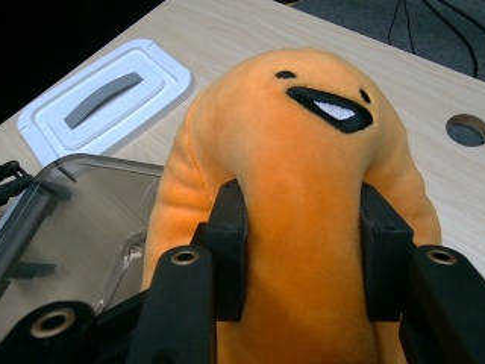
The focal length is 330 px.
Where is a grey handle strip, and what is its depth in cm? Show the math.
Position in the image: (129, 79)
Opposite edges: (66, 122), (135, 73)
Apparent size = √((135 - 66)² + (122 - 73)²) = 85 px
Real size ≈ 12.2 cm
Distance = focal length · real size / apparent size = 330 · 12.2 / 85 = 47.4 cm
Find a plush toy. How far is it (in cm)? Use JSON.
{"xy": [291, 129], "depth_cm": 8.4}
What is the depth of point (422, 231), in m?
0.12
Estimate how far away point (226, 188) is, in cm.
9.4
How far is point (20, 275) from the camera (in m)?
0.35
